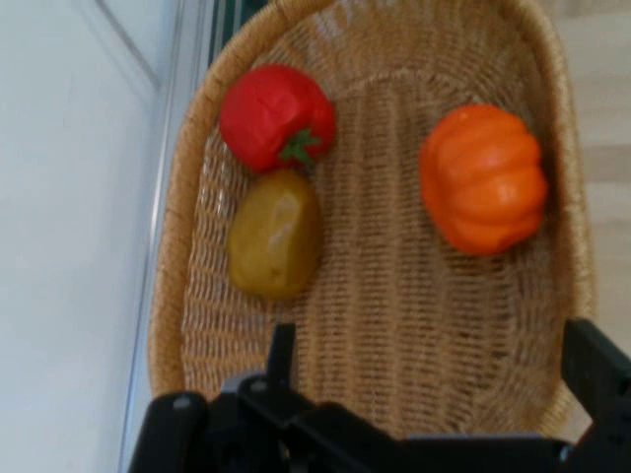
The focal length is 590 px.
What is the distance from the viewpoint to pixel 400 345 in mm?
375

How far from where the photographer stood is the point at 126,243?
577mm

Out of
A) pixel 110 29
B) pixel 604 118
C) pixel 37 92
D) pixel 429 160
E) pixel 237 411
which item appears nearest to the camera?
pixel 237 411

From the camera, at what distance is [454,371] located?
354 mm

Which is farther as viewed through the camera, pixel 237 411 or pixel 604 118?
pixel 604 118

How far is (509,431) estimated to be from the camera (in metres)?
0.328

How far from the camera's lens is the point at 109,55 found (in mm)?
609

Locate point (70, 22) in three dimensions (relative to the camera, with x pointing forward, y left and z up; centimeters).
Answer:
(57.7, 23.5, 20.6)

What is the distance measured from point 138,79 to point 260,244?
1.104 ft

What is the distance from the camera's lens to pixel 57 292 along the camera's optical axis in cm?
50.6

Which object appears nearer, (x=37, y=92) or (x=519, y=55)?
(x=519, y=55)

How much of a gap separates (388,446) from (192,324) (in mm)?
321

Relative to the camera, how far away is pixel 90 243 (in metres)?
0.544

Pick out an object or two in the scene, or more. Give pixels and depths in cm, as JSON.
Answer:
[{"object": "orange pumpkin", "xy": [483, 178], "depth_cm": 30.8}, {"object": "basket", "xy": [175, 285], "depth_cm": 40.1}, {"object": "brown potato", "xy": [275, 233], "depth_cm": 38.5}, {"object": "green stem", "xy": [297, 146], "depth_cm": 42.0}]

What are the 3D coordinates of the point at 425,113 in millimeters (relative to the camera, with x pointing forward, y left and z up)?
(421, -77, 86)

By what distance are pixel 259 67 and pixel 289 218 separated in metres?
0.112

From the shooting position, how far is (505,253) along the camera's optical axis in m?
0.361

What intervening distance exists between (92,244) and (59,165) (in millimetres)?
76
